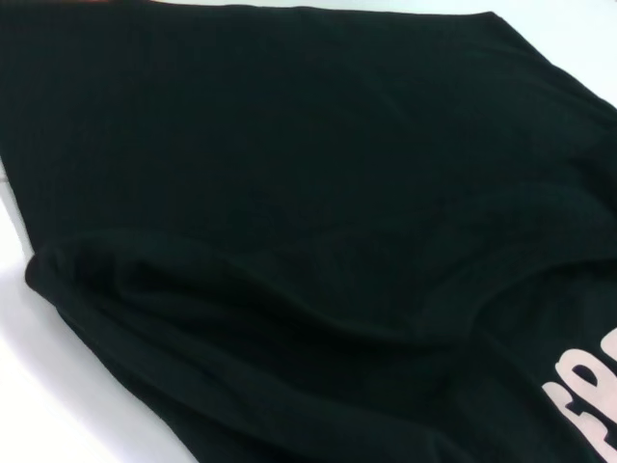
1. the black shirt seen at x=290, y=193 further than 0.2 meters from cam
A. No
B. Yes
B.
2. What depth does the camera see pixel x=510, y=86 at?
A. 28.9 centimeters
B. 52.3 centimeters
B.
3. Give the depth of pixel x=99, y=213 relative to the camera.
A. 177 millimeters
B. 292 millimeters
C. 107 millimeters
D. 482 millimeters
B.
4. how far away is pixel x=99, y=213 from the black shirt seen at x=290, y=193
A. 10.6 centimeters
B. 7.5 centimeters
A.
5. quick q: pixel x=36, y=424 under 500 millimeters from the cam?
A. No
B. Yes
B.
